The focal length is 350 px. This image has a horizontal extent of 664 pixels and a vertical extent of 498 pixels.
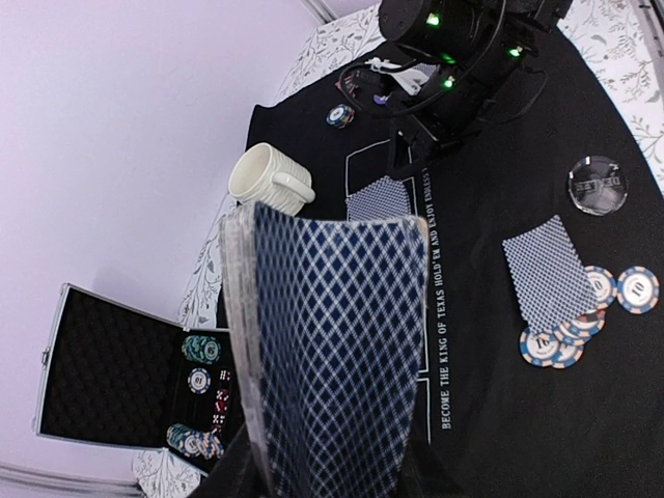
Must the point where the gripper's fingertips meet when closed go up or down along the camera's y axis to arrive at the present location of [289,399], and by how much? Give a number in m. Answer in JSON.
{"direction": "up", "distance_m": 0.021}

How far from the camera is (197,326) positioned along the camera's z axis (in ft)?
1.841

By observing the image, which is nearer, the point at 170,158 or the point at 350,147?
the point at 350,147

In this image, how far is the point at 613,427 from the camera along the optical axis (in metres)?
0.183

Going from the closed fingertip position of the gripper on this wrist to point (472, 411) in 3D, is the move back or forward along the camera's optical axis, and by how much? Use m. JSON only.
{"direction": "forward", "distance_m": 0.168}

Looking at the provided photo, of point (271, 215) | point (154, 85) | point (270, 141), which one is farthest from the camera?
point (270, 141)

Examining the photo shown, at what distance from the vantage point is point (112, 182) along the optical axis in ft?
1.685

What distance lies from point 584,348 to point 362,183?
32.5 centimetres

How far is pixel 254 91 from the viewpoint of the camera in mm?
702

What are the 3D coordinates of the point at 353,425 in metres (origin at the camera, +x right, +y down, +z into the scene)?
(0.005, 0.040, 0.072)

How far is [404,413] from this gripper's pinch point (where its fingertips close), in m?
0.034

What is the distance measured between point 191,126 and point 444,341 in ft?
1.868

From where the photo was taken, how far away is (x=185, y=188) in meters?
0.614

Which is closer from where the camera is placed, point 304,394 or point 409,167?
point 304,394

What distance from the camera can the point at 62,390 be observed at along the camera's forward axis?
33.6cm

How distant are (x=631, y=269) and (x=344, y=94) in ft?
1.472

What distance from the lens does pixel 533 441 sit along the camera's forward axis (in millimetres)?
219

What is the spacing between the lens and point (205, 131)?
63.3 cm

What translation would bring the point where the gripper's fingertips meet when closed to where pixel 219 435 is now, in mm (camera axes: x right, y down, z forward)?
(-145, 198, 311)

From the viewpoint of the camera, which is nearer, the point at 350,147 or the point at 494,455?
the point at 494,455

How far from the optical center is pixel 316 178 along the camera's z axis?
0.517 meters

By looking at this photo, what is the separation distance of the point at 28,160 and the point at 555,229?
2.269 ft

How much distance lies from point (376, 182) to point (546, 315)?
265mm

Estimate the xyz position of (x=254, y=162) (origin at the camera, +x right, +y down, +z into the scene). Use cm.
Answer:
(-11.1, -12.3, 51.2)

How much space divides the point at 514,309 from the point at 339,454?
0.850ft

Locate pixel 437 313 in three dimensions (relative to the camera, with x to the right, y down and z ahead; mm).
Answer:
(103, 66, 322)

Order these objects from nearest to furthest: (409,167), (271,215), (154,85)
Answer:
1. (271,215)
2. (409,167)
3. (154,85)
